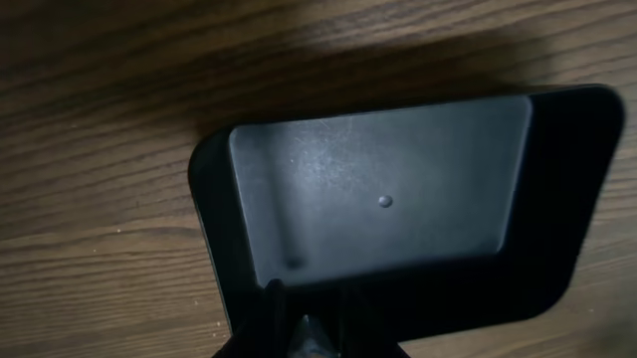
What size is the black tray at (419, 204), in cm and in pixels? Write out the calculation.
True size ≈ 18.3 cm
Edges: (208, 245), (594, 202)
Apparent size = sqrt((594 - 208)^2 + (245 - 202)^2) = 388 px
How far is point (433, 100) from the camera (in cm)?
16.3
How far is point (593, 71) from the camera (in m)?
0.174
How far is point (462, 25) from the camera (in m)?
0.153
